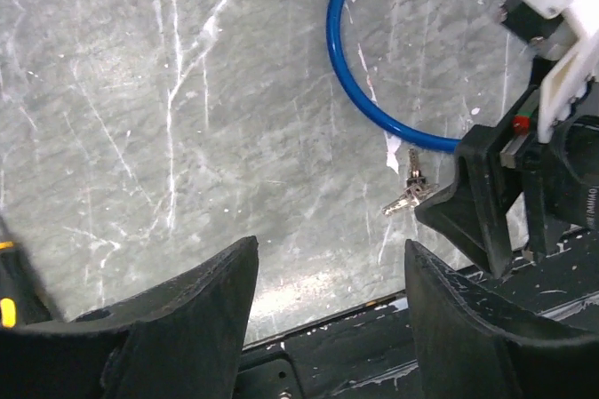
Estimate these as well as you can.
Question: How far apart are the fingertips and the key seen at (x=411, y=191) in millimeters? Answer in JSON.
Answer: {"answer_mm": 204}

